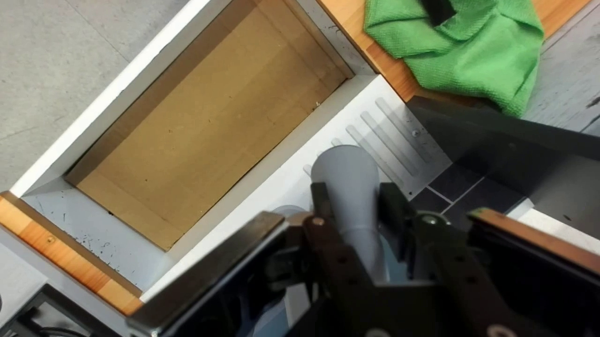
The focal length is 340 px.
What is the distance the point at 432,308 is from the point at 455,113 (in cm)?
18.8

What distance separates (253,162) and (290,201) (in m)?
0.106

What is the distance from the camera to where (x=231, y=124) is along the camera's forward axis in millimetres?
396

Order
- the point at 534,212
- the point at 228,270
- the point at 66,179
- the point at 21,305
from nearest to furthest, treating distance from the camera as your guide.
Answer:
1. the point at 228,270
2. the point at 534,212
3. the point at 21,305
4. the point at 66,179

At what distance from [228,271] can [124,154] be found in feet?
1.105

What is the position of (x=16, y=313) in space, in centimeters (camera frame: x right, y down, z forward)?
(-25.5, 13.1, 31.1)

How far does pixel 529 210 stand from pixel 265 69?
0.934ft

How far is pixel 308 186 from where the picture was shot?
323 millimetres

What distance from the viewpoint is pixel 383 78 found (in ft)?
1.009

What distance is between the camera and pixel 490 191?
0.270 m

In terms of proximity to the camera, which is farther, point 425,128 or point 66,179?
point 66,179

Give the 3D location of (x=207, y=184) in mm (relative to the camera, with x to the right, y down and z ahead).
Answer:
(-109, 19, 408)

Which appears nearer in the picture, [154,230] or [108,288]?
[108,288]

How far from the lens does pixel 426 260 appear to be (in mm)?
108

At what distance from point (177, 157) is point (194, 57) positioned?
113 millimetres

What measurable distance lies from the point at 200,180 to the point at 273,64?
0.159m

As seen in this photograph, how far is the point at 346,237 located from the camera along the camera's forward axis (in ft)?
0.491

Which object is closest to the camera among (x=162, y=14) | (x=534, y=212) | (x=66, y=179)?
(x=534, y=212)

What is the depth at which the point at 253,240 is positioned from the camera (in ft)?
0.368

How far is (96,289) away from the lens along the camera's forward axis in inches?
12.94

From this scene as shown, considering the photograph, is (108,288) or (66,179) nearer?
(108,288)

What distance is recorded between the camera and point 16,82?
2.571 ft

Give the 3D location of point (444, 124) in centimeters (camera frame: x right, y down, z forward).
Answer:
(11.2, -3.5, 26.6)
